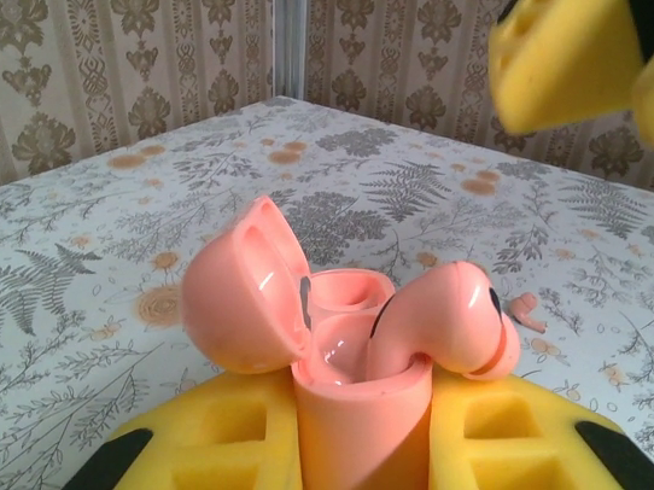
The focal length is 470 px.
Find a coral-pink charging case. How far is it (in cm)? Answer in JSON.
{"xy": [241, 296], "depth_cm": 6.0}
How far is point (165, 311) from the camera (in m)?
0.33
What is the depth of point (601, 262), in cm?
43.4
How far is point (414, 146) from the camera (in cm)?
65.5
